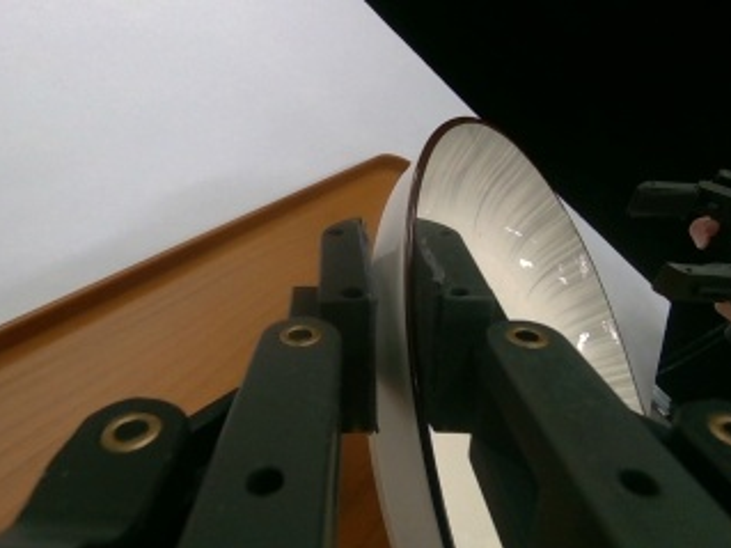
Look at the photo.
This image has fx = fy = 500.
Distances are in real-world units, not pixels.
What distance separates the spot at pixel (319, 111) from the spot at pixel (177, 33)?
11 centimeters

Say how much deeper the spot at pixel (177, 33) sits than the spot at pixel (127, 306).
13 centimeters

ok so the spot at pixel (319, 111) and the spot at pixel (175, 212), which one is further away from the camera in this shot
the spot at pixel (319, 111)

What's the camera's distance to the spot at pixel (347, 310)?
8 centimeters

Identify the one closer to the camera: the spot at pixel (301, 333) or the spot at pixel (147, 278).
the spot at pixel (301, 333)

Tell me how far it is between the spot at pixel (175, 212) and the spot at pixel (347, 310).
19 centimeters

